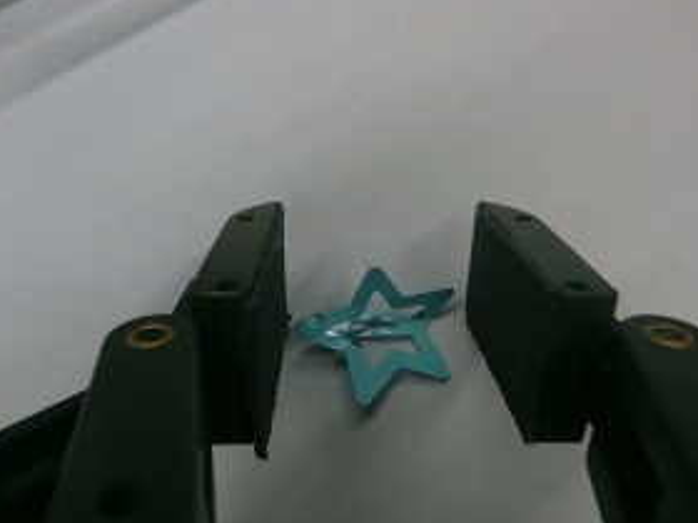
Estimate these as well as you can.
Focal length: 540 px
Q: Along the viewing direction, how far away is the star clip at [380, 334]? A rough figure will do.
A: roughly 109 mm
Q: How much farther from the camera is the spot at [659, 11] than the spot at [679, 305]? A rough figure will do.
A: roughly 24 mm
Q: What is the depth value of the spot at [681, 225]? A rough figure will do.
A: roughly 117 mm
